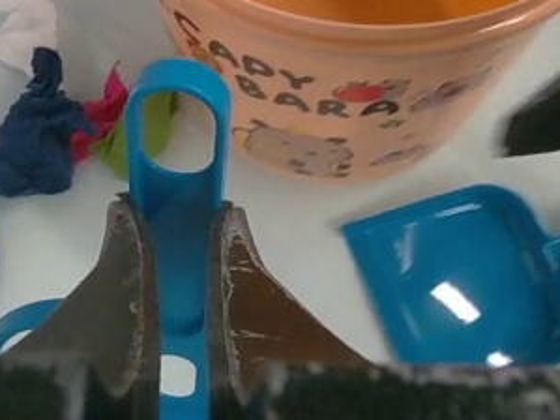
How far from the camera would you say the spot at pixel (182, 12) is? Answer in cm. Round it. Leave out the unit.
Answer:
31
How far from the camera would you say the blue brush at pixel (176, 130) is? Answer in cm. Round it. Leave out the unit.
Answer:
51
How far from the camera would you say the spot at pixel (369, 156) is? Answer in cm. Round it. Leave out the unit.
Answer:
42
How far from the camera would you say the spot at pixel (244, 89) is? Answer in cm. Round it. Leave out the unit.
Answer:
35
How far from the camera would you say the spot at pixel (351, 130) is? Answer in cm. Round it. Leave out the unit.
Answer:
37
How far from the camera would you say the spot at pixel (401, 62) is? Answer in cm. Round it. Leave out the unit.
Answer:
29
